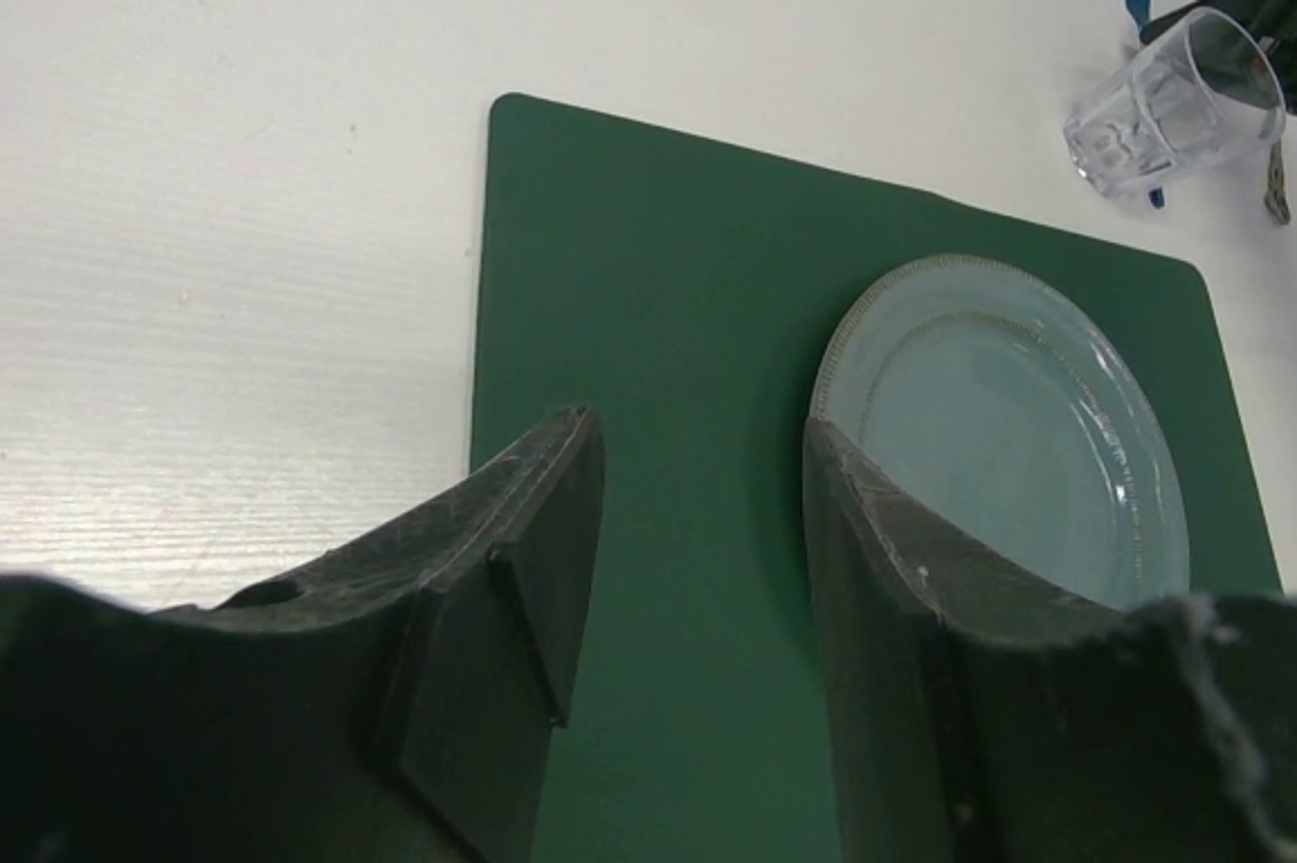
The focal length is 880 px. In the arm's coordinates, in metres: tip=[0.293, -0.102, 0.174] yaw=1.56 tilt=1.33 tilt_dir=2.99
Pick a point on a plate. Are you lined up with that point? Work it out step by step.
Plate: pixel (1012, 437)
Spot straight below the gripper: (470, 554)
Error right in the picture ~ 0.241 m
Error up in the picture ~ 0.074 m
Picture right, in the arm's axes = (cos(yaw), sin(yaw)) = (cos(1.56), sin(1.56)) = (0.011, 1.000)
Picture up, in the arm's axes = (-sin(yaw), cos(yaw)) = (-1.000, 0.011)
Move = error right * picture right + error up * picture up = 0.241 * (0.011, 1.000) + 0.074 * (-1.000, 0.011) = (-0.071, 0.242) m
New position = tip + move = (0.293, -0.102) + (-0.071, 0.242) = (0.222, 0.140) m
Distance to move = sqrt((-0.071)**2 + 0.242**2) = 0.252 m
Lined up (within 0.02 m)? 0.252 >= 0.02, so no
